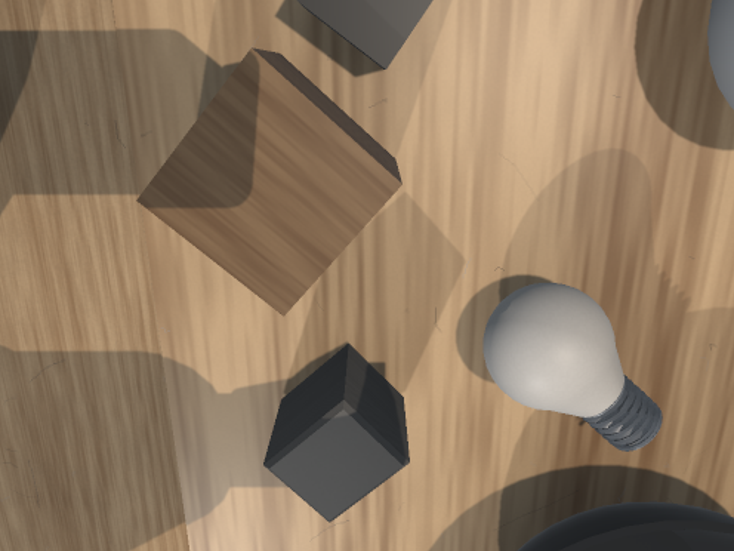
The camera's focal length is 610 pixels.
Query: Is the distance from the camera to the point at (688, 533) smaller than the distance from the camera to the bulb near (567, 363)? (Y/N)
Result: N
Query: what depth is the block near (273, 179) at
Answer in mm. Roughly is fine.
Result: That's 126 millimeters.
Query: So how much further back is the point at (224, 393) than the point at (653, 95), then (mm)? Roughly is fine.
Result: Looks like 28 millimeters.
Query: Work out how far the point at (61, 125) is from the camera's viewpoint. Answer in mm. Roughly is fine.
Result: Approximately 164 millimeters.
